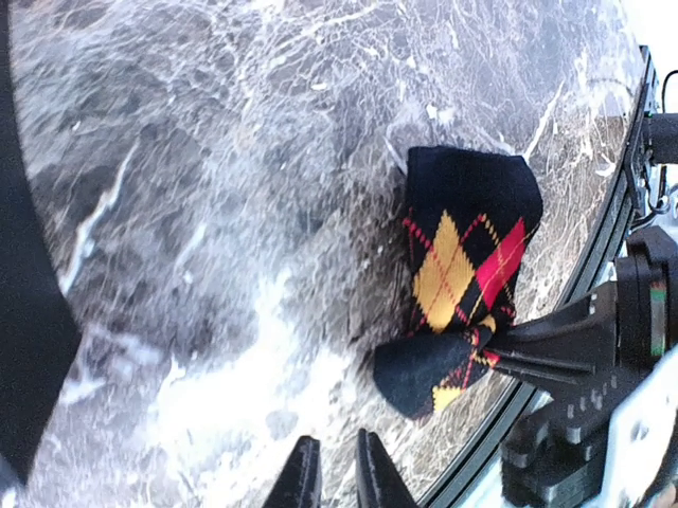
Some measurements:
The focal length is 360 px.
Q1. I'd like the distance from the camera to the spot at column 106, row 119.
[A] 0.208 meters
[B] 0.021 meters
[C] 0.044 meters
[D] 0.096 meters
A1. [D]

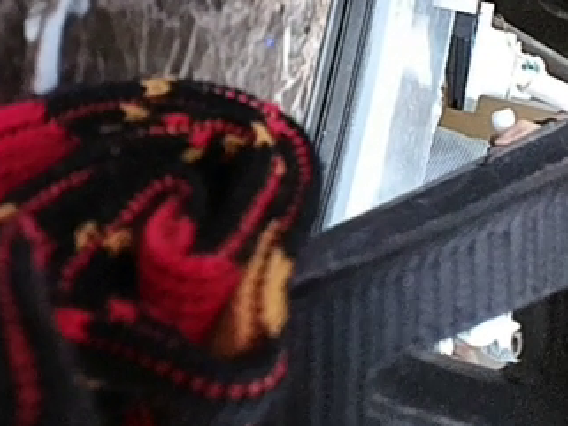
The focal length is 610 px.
Q2. I'd like the distance from the camera to the spot at column 122, row 129.
[A] 0.057 meters
[B] 0.027 meters
A2. [A]

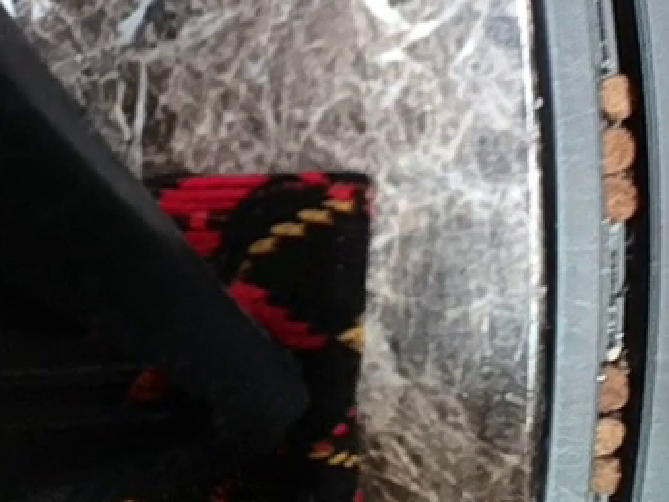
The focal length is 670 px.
Q3. I'd like the distance from the camera to the spot at column 569, row 126.
[A] 0.105 meters
[B] 0.062 meters
A3. [A]

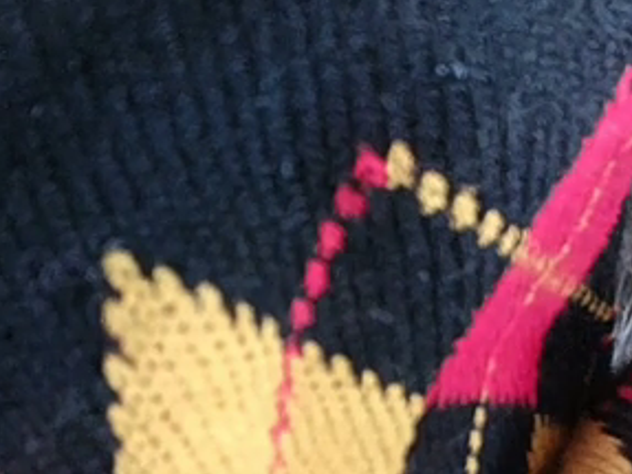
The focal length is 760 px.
Q4. I'd like the distance from the camera to the spot at column 368, row 393.
[A] 0.030 meters
[B] 0.062 meters
A4. [B]

